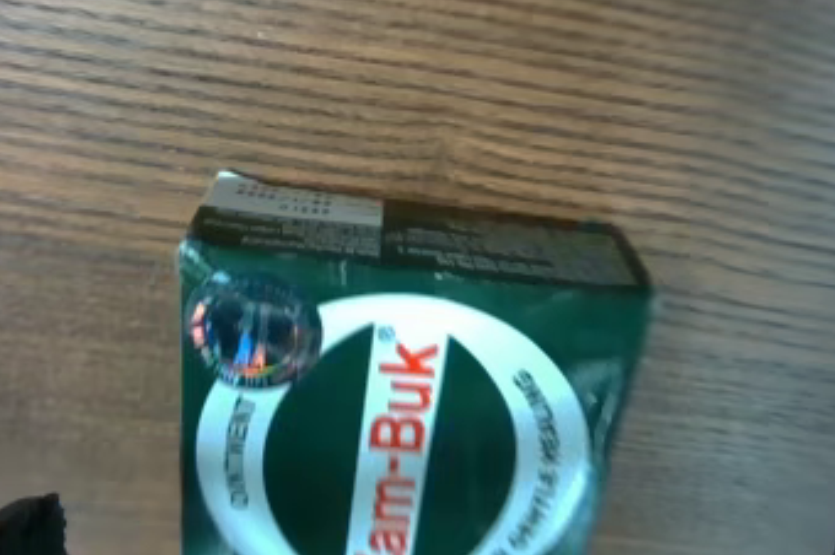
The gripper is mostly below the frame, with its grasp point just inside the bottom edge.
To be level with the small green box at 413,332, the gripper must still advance 19 millimetres.
